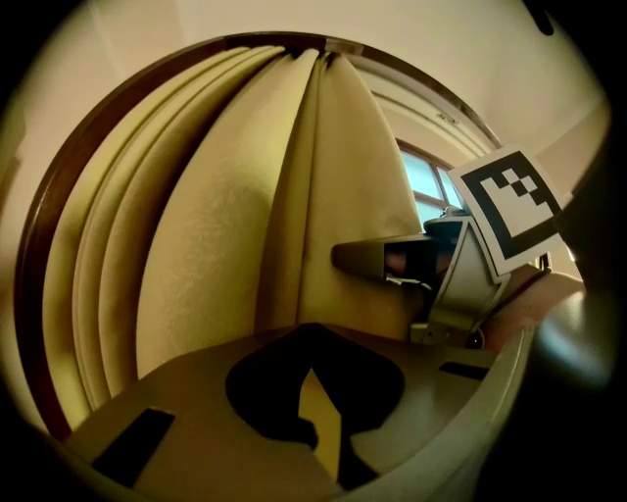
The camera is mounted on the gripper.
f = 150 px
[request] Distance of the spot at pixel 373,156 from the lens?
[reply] 5.8in
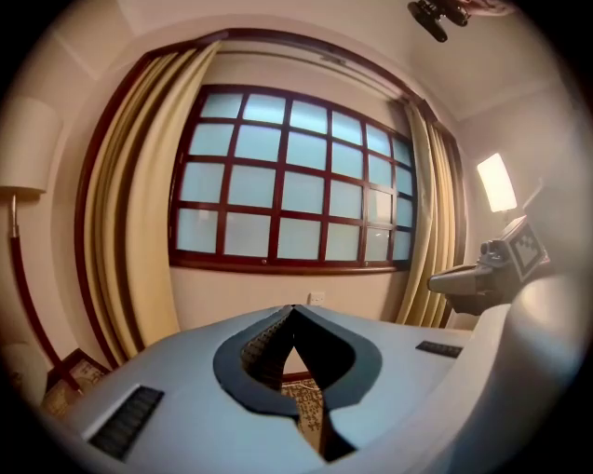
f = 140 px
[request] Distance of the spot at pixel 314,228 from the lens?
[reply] 31.5in
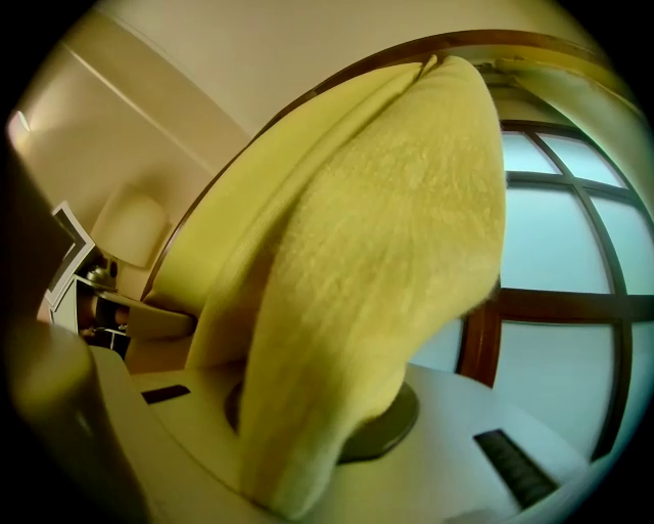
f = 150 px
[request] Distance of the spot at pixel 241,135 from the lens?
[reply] 48.2in
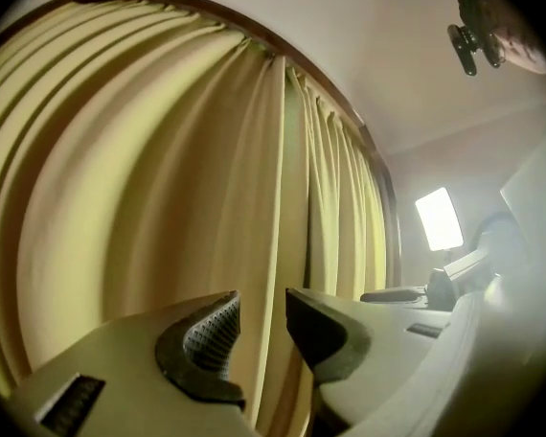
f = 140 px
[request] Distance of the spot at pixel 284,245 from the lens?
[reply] 14.8in
